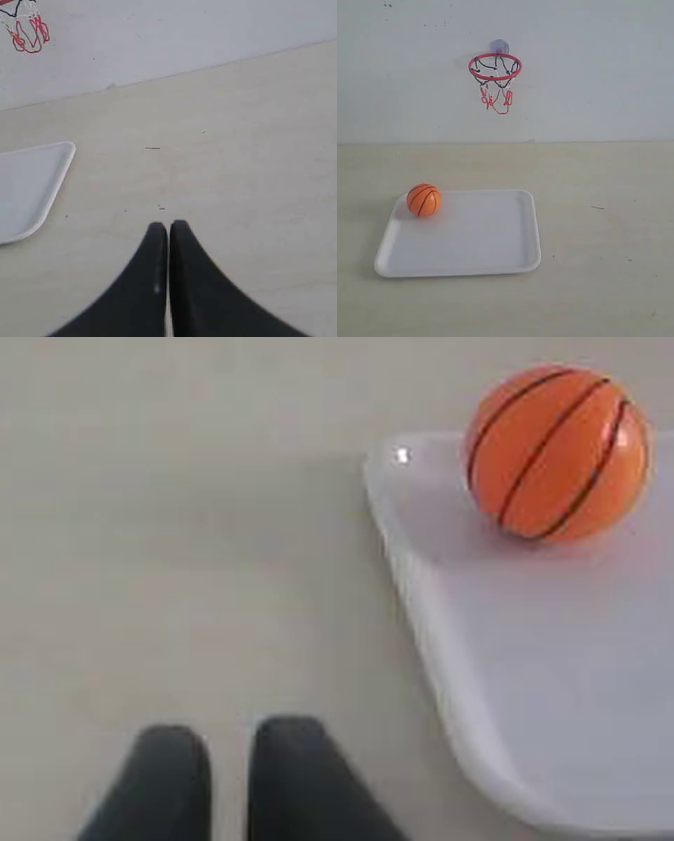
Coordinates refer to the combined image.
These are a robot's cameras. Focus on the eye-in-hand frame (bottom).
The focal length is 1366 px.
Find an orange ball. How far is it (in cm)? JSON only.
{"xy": [558, 454], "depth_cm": 43.3}
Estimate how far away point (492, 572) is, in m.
0.454
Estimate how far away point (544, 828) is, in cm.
36.1
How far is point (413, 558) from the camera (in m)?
0.456
